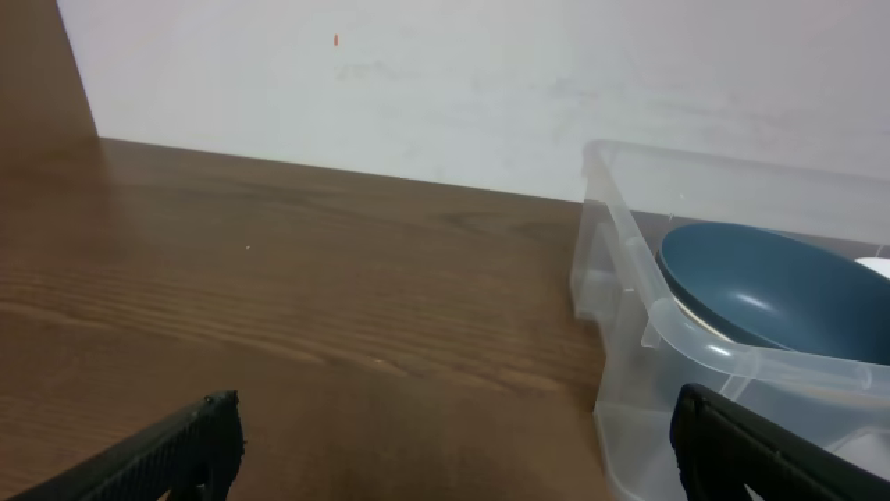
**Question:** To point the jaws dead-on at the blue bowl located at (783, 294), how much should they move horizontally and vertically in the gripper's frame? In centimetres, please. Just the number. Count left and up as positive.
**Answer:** -26.6, -11.4

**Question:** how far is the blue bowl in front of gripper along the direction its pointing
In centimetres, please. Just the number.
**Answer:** 23.4

